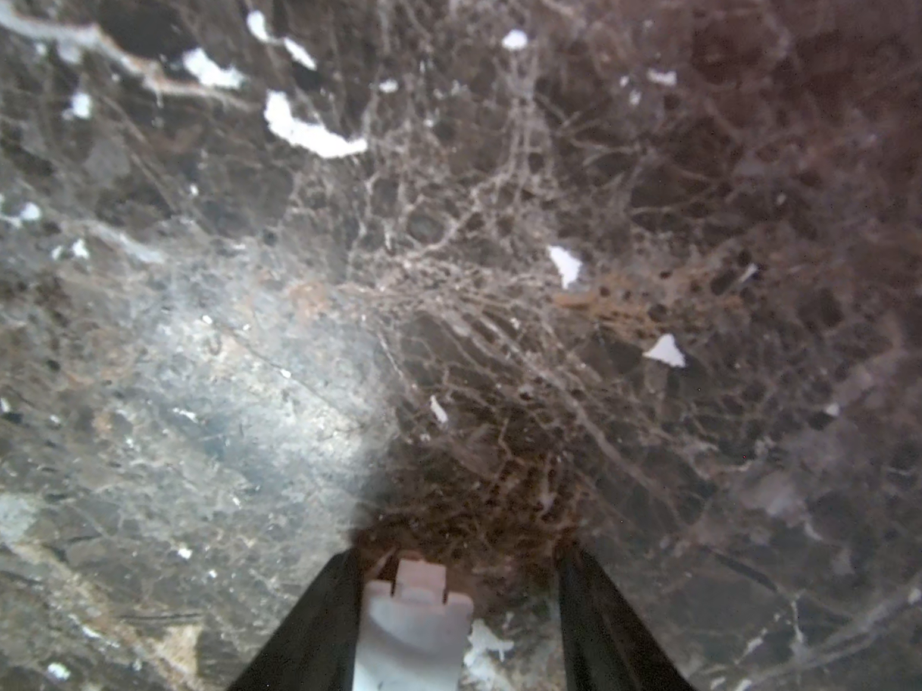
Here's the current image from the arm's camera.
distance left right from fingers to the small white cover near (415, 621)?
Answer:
0.3 in to the left, more or less.
